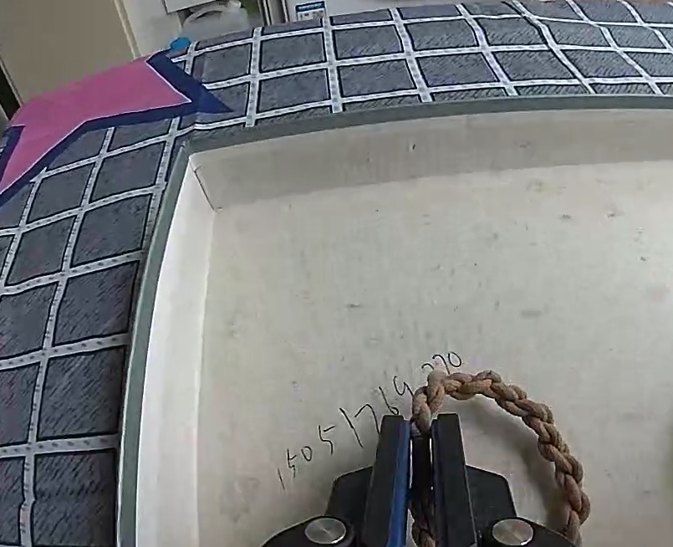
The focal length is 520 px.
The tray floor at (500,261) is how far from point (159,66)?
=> Best guess: 251 mm.
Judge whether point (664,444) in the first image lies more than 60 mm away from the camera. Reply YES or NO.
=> YES.
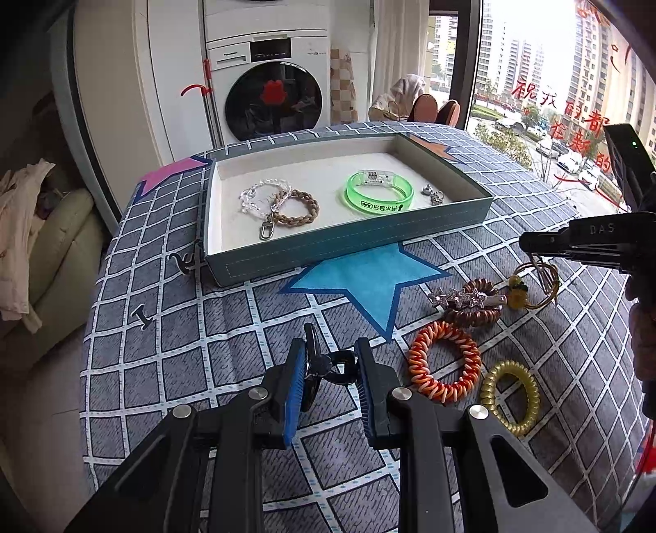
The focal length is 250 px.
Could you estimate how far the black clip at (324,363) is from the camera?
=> Approximately 111 mm.
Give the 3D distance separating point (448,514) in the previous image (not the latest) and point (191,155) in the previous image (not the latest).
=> Close to 155 mm.
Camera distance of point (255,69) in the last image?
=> 834 mm from the camera.
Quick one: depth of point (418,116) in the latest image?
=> I'd say 796 mm.
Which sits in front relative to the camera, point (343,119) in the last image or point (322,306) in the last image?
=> Point (322,306) in the last image is the nearer one.
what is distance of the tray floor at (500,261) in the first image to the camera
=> Estimated at 171 mm.
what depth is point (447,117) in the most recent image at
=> Around 806 mm.
